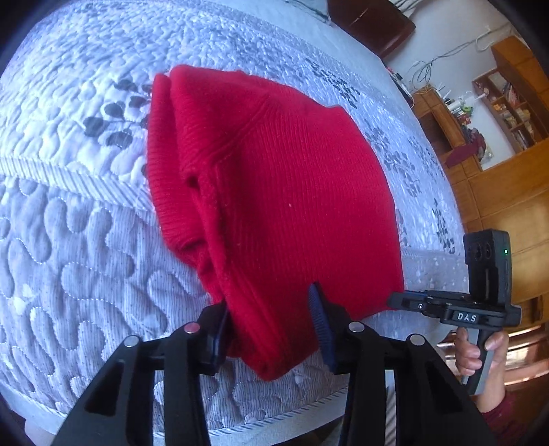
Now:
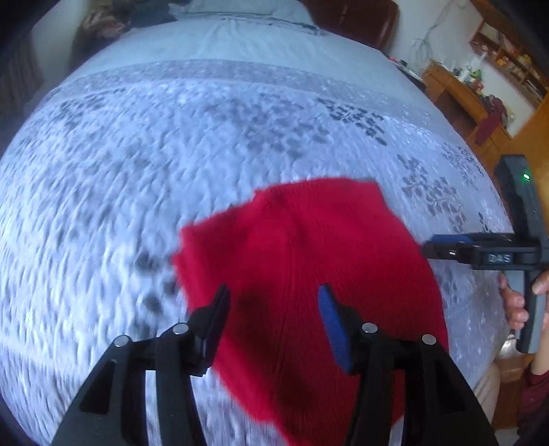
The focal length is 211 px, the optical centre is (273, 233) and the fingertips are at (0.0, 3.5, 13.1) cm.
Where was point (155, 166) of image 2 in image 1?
[157, 45]
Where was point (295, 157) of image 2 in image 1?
[273, 77]
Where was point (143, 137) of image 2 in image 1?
[154, 30]
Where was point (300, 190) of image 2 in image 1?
[273, 85]
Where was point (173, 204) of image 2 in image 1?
[164, 64]
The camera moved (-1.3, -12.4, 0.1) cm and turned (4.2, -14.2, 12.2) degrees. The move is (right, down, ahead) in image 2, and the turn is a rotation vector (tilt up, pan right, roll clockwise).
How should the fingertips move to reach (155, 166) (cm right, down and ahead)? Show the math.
Match in image 1: (157, 45)
Lens distortion: too large to triangulate
Estimated depth ≈ 21.6 cm
Right of the camera ≈ -14.3 cm
Down from the camera ≈ -8.0 cm
From the fingertips = (right, down, depth) − fingertips = (-14.3, -8.0, 21.6) − (0.0, 3.5, 13.1) = (-14.3, -11.5, 8.5) cm
Would the fingertips close on that exact spot? no
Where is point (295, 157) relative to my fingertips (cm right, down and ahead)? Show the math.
Match in image 1: (273, 77)
Lens distortion: too large to triangulate
Estimated depth ≈ 28.3 cm
Right of the camera ≈ 3.1 cm
Down from the camera ≈ -10.7 cm
From the fingertips = (right, down, depth) − fingertips = (3.1, -10.7, 28.3) − (0.0, 3.5, 13.1) = (3.1, -14.2, 15.2) cm
Would the fingertips close on that exact spot? no
